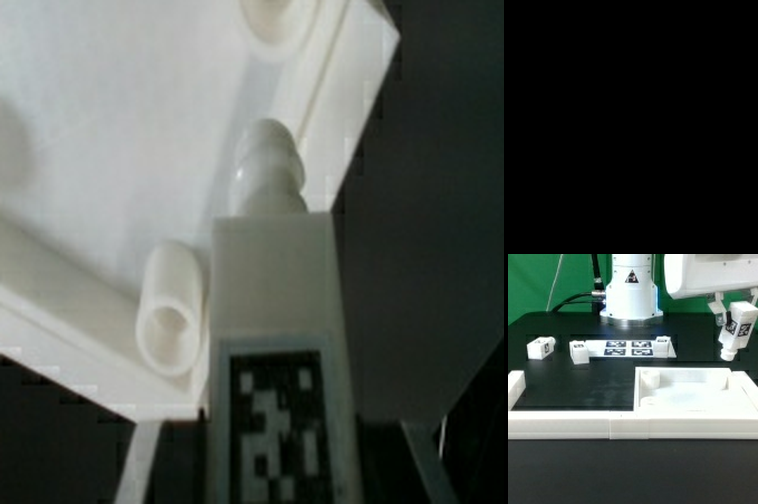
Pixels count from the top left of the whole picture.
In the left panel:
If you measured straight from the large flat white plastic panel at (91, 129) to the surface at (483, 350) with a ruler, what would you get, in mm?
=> 250 mm
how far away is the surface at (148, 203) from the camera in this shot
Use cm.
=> 20.2 cm
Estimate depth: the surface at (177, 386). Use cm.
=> 21.4 cm
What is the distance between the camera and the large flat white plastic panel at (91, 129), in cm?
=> 18.6 cm
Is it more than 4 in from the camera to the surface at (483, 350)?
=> yes
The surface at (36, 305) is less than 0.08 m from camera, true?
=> no
